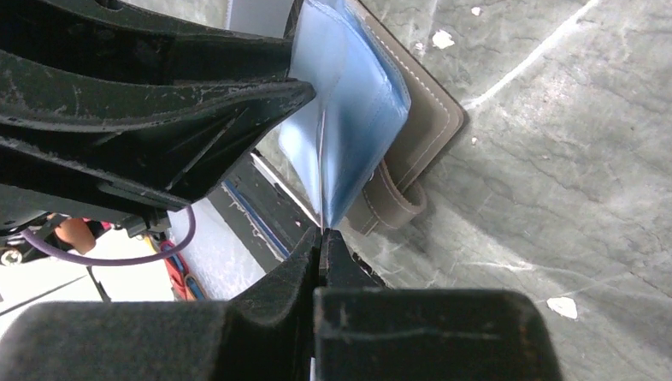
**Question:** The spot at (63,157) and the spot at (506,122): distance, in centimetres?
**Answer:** It comes to 14.3 centimetres.

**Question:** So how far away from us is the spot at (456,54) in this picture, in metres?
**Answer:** Estimated at 0.130 metres.

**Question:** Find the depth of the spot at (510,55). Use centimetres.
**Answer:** That's 11.6 centimetres.

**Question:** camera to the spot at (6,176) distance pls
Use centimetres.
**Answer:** Its depth is about 11.1 centimetres.

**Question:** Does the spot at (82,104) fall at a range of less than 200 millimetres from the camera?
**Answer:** Yes.

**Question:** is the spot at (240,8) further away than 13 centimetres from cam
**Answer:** Yes.

